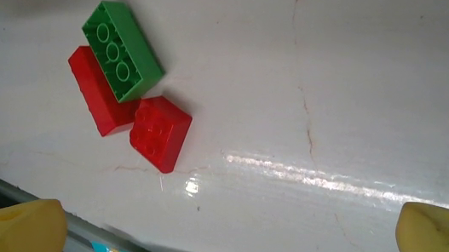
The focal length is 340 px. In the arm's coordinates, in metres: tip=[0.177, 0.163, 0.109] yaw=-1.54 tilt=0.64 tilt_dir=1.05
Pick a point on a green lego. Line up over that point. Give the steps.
Green lego: pixel (118, 42)
Spot straight below the gripper: (330, 139)
Offset right in the picture ≈ -0.140 m
Offset up in the picture ≈ 0.050 m
Picture right, in the arm's axes = (cos(yaw), sin(yaw)) = (cos(-1.54), sin(-1.54)) = (0.031, -1.000)
Picture up, in the arm's axes = (-sin(yaw), cos(yaw)) = (1.000, 0.031)
Move = offset right × picture right + offset up × picture up = -0.140 × (0.031, -1.000) + 0.050 × (1.000, 0.031) = (0.046, 0.142) m
New position = tip + move = (0.177, 0.163) + (0.046, 0.142) = (0.223, 0.305) m
Distance to move = √(0.046² + 0.142²) = 0.149 m
Lined up already (within 0.02 m)? 0.149 ≥ 0.02, so no
